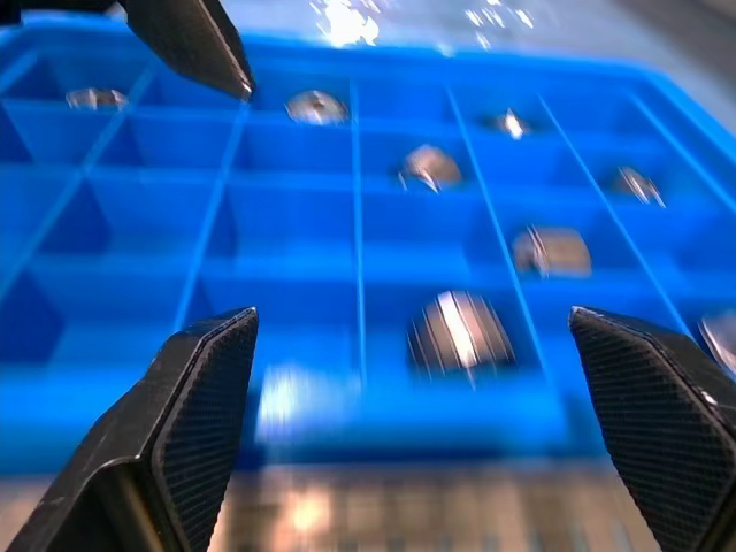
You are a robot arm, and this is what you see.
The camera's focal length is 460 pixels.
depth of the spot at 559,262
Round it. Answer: About 16 cm.
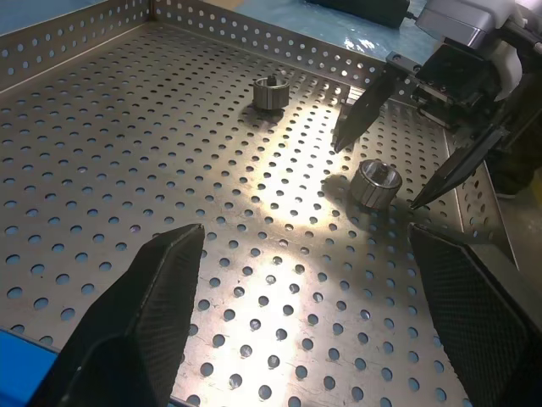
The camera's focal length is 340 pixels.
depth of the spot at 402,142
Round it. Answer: About 35 cm.
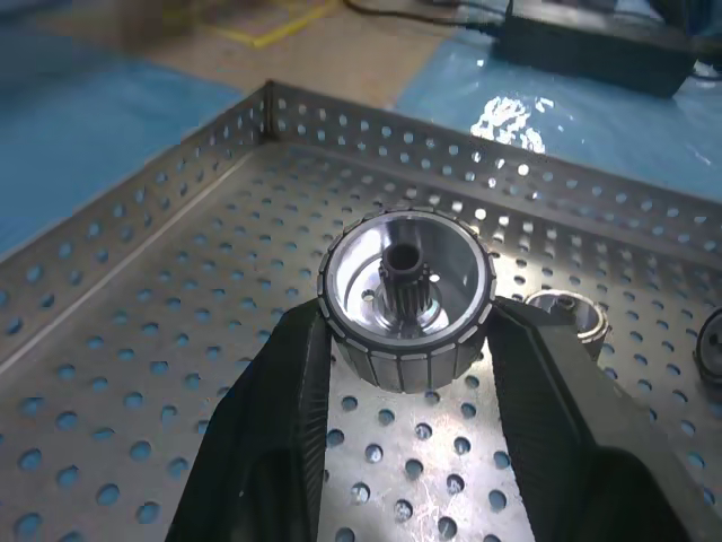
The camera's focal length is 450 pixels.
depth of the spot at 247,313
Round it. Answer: About 21 cm.
